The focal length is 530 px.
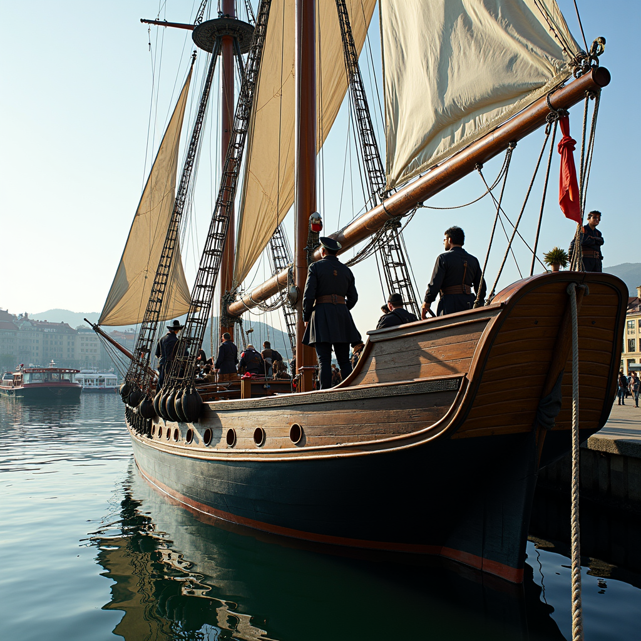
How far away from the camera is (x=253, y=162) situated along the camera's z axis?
14.0 m

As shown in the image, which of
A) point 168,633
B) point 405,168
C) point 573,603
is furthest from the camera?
point 405,168

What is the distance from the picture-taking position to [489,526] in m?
4.95

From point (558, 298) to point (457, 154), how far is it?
7.34 feet

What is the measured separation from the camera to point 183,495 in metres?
8.59

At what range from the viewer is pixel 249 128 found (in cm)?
1234

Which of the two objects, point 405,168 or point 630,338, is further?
point 630,338

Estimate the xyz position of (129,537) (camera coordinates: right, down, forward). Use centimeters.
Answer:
(-259, 294, 723)

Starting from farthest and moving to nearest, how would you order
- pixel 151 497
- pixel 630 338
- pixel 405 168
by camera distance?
pixel 630 338 > pixel 151 497 > pixel 405 168

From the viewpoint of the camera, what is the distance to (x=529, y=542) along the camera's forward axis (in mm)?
6777

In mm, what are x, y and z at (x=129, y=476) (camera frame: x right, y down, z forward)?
(-4436, 3620, 12414)

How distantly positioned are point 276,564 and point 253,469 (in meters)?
1.07

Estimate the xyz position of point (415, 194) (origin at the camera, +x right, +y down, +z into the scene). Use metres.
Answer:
(1.15, -1.52, 6.45)

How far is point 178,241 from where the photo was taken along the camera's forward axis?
699 inches

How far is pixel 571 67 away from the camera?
450cm

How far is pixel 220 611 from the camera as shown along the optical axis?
15.5 ft

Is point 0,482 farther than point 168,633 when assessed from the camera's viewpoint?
Yes

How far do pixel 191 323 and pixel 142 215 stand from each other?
11.6 meters

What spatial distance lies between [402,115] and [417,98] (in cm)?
32

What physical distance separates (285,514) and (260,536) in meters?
0.72

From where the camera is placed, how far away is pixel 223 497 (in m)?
7.14

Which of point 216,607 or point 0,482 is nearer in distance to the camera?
point 216,607

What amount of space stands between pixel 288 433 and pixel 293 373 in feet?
10.3
